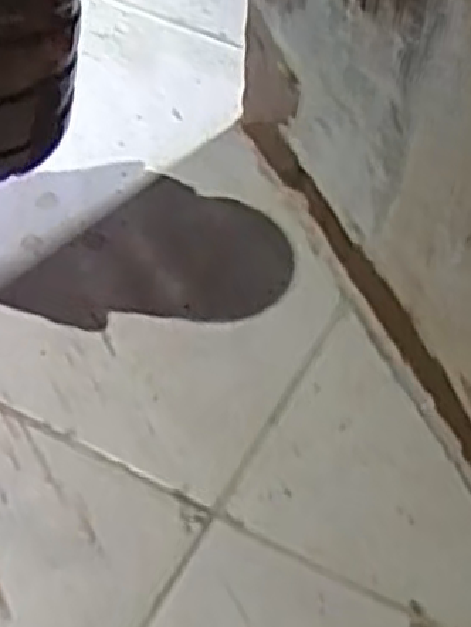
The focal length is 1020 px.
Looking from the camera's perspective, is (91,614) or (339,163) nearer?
(91,614)

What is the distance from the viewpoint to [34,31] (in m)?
0.420

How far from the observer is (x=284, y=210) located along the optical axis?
591 mm

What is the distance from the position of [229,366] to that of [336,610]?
13.4cm

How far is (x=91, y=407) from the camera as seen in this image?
50.7 cm

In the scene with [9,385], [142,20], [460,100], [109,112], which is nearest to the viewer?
[460,100]

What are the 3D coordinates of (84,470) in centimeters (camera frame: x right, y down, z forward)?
(-6.9, 7.2, 48.8)

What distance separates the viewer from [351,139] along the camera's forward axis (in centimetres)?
51.2

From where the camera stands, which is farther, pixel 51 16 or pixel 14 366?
pixel 14 366

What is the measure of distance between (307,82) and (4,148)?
6.56 inches

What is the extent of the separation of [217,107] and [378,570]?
12.84 inches

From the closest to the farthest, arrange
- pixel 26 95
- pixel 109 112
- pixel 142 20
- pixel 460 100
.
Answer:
pixel 460 100, pixel 26 95, pixel 109 112, pixel 142 20

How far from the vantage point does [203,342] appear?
0.530m

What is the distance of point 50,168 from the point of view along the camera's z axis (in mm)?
615

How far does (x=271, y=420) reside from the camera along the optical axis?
50.1 cm

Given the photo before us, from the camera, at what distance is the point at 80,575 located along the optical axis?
1.489ft

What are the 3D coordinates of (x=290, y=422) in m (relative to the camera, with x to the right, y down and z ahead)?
(0.027, 0.052, 0.502)

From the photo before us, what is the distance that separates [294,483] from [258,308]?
0.107m

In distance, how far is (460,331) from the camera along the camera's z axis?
18.20 inches

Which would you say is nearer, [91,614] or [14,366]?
[91,614]

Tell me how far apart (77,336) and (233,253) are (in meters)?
0.100

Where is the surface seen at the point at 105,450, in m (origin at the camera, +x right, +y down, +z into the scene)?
(-0.060, 0.063, 0.493)

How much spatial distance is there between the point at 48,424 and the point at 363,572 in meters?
0.164
